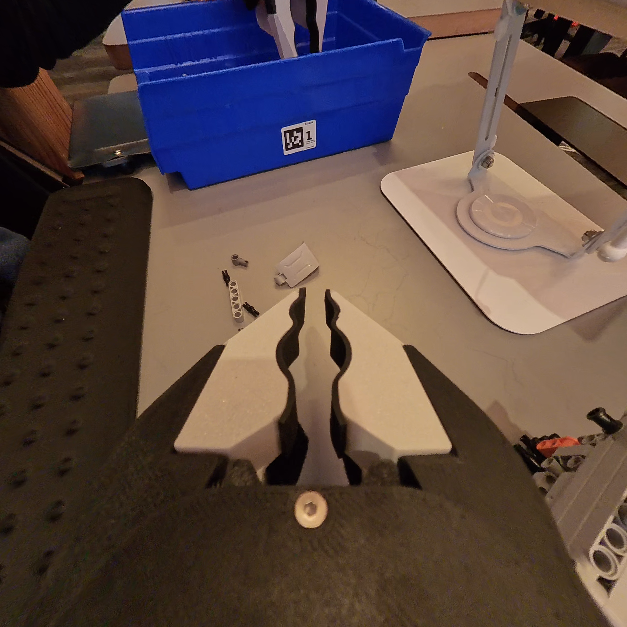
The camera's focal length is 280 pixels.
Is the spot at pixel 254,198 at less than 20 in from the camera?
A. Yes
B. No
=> A
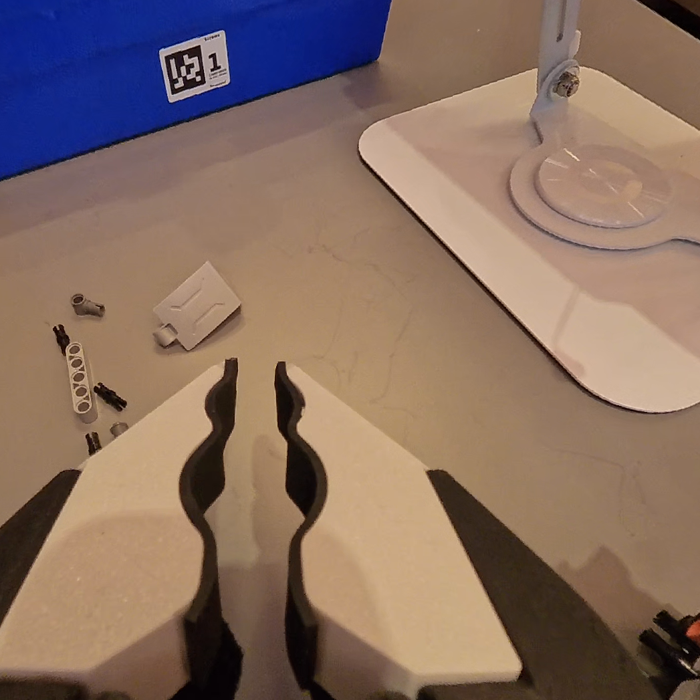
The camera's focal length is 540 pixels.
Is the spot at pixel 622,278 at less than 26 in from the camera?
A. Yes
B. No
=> A
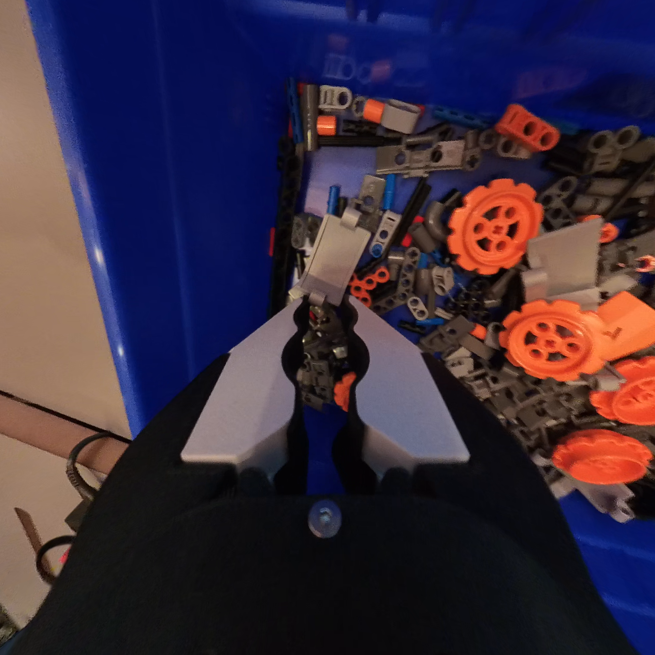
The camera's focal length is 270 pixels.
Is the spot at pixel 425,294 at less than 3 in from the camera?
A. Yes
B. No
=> B
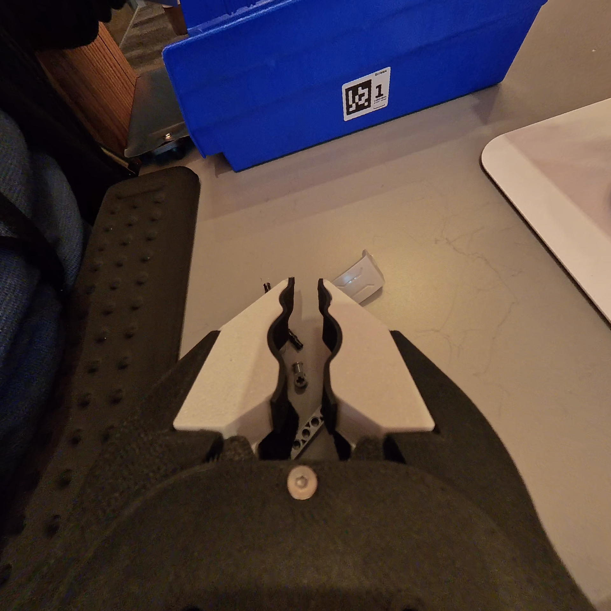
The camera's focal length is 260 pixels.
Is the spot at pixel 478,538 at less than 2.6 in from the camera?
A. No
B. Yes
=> B
